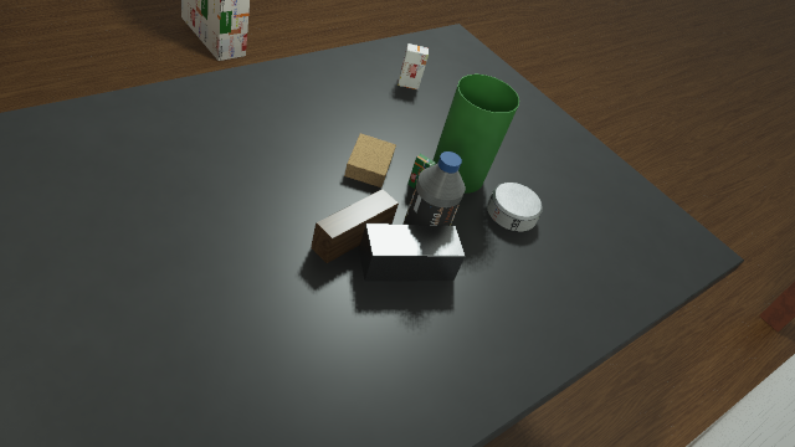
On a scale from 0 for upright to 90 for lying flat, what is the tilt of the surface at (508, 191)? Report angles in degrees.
90 degrees
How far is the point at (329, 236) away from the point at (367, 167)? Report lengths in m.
0.19 metres
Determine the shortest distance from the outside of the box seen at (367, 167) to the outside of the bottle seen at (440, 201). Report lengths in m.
0.07 metres
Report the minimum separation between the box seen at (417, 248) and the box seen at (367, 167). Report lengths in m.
0.13 metres
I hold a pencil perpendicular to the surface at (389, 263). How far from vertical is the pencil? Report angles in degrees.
90 degrees
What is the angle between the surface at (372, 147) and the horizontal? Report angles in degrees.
0 degrees
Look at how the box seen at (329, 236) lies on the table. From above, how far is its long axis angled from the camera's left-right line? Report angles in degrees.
45 degrees
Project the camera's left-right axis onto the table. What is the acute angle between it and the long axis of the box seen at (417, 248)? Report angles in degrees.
11 degrees
